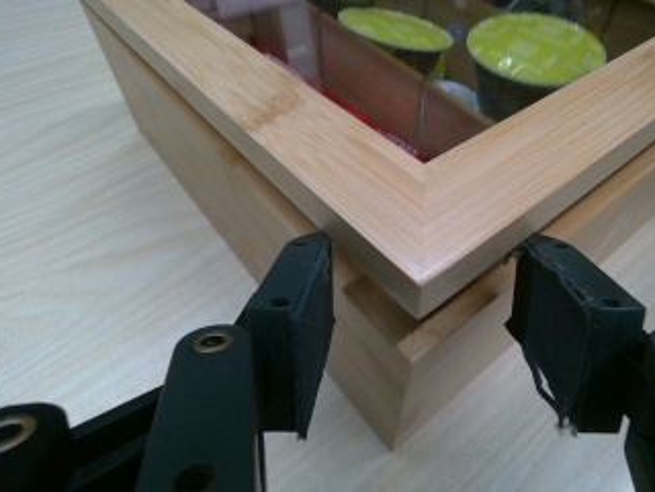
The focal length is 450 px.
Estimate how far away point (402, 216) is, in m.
0.086
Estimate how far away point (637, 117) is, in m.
0.106
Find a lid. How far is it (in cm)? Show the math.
Position in the image: (535, 48)
Edge pixels: (467, 41), (604, 56)
Apparent size = √((604 - 467)² + (56 - 41)²) = 138 px
Physical size ≈ 5.3 cm
Depth = focal length · physical size / apparent size = 450 · 5.3 / 138 = 17.3 cm
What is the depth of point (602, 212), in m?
0.121
